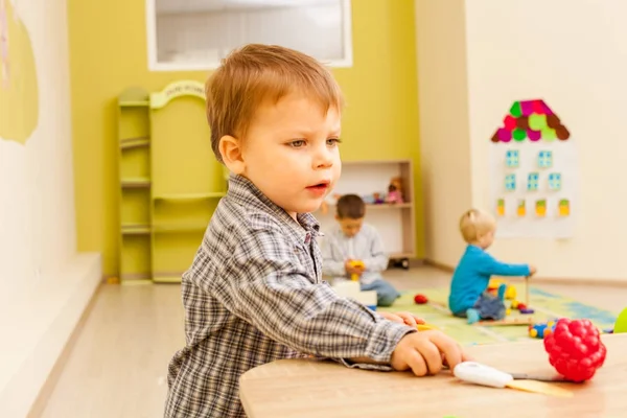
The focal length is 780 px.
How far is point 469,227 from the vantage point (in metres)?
3.81

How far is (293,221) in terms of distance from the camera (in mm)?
1030

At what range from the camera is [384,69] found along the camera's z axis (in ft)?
19.9

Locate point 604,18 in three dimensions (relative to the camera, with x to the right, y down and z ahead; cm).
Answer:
(173, -114, 465)

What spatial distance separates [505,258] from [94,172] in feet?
10.0

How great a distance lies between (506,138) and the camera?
4.97m

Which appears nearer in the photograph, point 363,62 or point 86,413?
point 86,413

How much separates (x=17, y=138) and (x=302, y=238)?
2621 mm

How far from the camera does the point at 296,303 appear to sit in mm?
841

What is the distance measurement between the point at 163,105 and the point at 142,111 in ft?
0.74

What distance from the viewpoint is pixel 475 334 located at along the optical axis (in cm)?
335

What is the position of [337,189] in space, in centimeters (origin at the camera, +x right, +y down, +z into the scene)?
(18, -15, 604)

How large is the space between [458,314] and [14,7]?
97.5 inches

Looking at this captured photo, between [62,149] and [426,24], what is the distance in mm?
2780

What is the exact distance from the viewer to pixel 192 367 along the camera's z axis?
985 millimetres

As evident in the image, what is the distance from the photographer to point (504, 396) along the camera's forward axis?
0.69m

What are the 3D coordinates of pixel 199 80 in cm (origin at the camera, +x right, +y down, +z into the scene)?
(-86, -97, 589)

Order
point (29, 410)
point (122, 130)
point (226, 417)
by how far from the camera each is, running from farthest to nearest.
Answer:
point (122, 130)
point (29, 410)
point (226, 417)

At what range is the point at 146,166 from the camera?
5738 mm

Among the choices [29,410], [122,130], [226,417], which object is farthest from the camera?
[122,130]

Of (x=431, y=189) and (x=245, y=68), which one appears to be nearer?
(x=245, y=68)

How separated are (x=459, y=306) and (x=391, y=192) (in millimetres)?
2207

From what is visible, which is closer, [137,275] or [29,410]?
[29,410]
